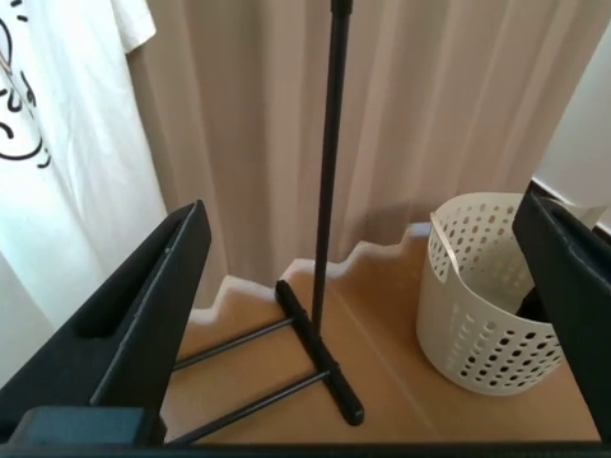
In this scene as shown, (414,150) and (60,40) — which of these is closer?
(60,40)

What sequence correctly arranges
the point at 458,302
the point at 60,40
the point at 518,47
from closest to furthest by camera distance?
1. the point at 60,40
2. the point at 458,302
3. the point at 518,47

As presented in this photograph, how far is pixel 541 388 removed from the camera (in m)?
0.939

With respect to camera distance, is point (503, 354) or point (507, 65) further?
point (507, 65)

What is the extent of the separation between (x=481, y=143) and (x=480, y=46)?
326mm

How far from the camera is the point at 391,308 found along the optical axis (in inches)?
44.84

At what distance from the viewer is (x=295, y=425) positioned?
880 mm

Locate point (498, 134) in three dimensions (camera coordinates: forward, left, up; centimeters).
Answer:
(123.7, -59.2, 29.2)

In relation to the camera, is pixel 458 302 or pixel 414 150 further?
pixel 414 150

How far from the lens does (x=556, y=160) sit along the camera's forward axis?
4.509 feet

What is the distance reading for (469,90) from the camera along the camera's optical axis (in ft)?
3.448

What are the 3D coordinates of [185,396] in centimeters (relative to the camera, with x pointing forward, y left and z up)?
(93.6, 26.4, -37.0)

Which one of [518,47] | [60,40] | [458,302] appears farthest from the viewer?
[518,47]

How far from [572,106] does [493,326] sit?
92.6 centimetres

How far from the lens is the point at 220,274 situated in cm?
112.2

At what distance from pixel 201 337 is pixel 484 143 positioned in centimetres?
98.3

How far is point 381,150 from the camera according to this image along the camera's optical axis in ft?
3.545

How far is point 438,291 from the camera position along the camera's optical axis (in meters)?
0.833

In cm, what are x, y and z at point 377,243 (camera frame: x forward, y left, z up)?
(128.2, -22.4, -4.4)

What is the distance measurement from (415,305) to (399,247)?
0.804 feet

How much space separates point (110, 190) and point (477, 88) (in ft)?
2.936

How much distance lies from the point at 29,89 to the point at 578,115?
1.425 m

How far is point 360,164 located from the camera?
41.60 inches
